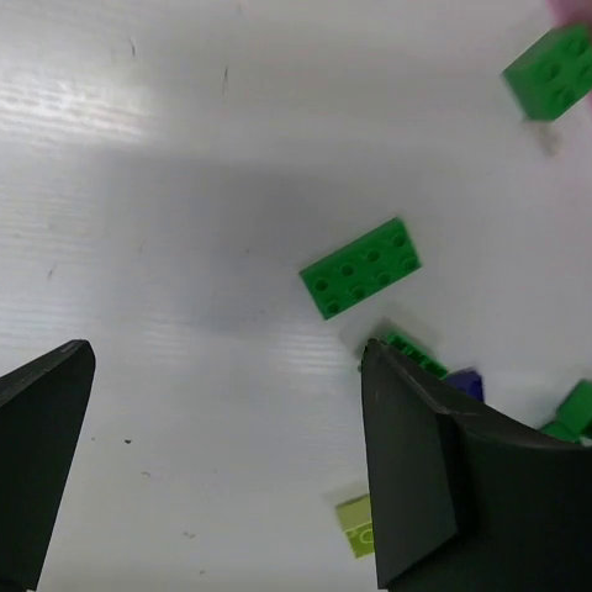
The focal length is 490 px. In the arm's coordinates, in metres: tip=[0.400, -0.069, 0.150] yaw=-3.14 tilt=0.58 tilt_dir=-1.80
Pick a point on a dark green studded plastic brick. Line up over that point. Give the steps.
Dark green studded plastic brick: at (381, 258)
Where the gripper would land: (186, 260)
Gap right in the image ≈ 0.108 m
Gap up in the image ≈ 0.002 m
Image right, in the arm's axes = (cos(yaw), sin(yaw)) = (cos(-3.14), sin(-3.14)) = (-1.000, -0.002)
Image up, in the arm's axes = (-sin(yaw), cos(yaw)) = (0.002, -1.000)
Move = gap right × image right + gap up × image up = 0.108 × (-1.000, -0.002) + 0.002 × (0.002, -1.000) = (-0.108, -0.002) m
Goal = tip + move = (0.400, -0.069) + (-0.108, -0.002) = (0.292, -0.071) m
Distance to move = √((-0.108)² + (-0.002)²) = 0.108 m
Lined up before the move (within 0.02 m)? 0.108 ≥ 0.02, so no
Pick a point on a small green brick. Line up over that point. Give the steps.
Small green brick: at (354, 514)
Where the gripper would land: (186, 260)
Gap right in the image ≈ 0.114 m
Gap up in the image ≈ -0.184 m
Image right, in the arm's axes = (cos(yaw), sin(yaw)) = (cos(-3.14), sin(-3.14)) = (-1.000, -0.002)
Image up, in the arm's axes = (-sin(yaw), cos(yaw)) = (0.002, -1.000)
Move = gap right × image right + gap up × image up = 0.114 × (-1.000, -0.002) + (-0.184) × (0.002, -1.000) = (-0.114, 0.184) m
Goal = tip + move = (0.400, -0.069) + (-0.114, 0.184) = (0.286, 0.115) m
Distance to move = √((-0.114)² + 0.184²) = 0.216 m
Lined up before the move (within 0.02 m)? 0.216 ≥ 0.02, so no
